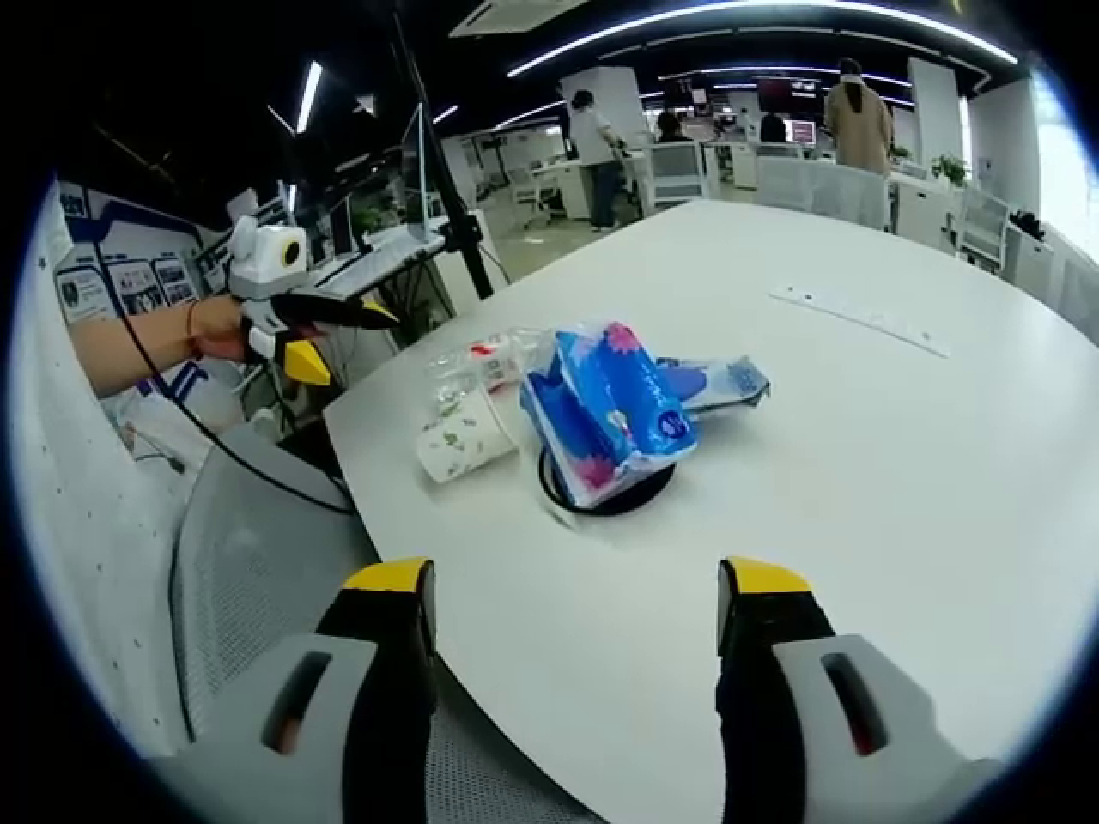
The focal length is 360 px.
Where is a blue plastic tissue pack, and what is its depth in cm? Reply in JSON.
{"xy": [612, 424], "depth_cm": 26.3}
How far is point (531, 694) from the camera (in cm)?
17.1
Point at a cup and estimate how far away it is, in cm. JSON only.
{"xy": [467, 436], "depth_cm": 29.7}
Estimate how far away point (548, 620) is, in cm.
21.1
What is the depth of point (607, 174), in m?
3.257
